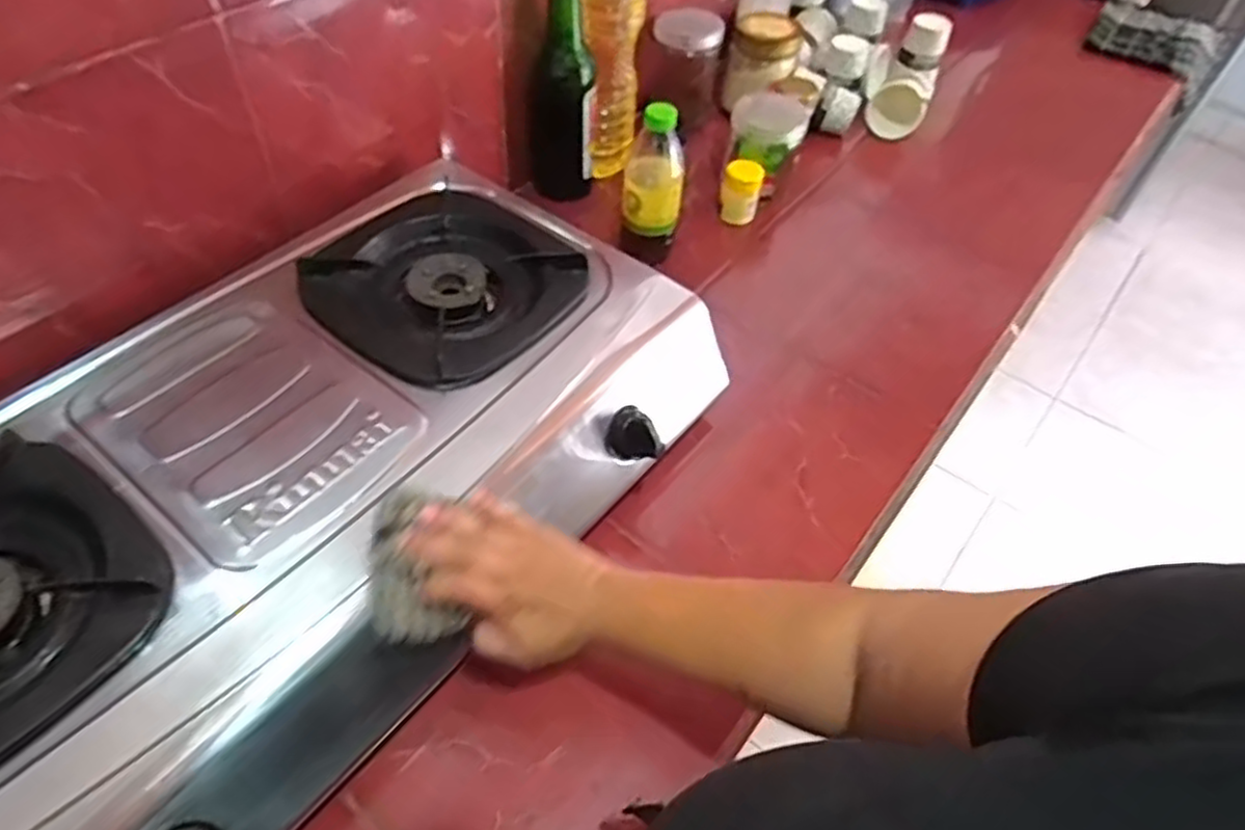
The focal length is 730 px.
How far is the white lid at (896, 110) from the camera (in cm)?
110.1
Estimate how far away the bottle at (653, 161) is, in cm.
81.3
